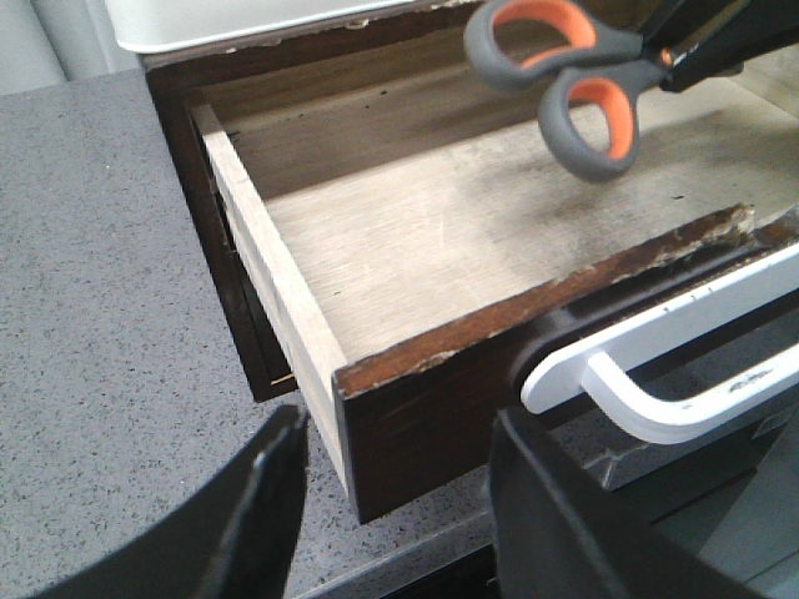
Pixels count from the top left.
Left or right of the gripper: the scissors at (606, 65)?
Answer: right
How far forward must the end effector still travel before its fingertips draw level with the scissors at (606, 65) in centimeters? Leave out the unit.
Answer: 16.0
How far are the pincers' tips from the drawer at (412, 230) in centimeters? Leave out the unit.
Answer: 19.4
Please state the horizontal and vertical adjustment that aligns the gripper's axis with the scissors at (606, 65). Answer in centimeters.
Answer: right 8.4; up 6.3
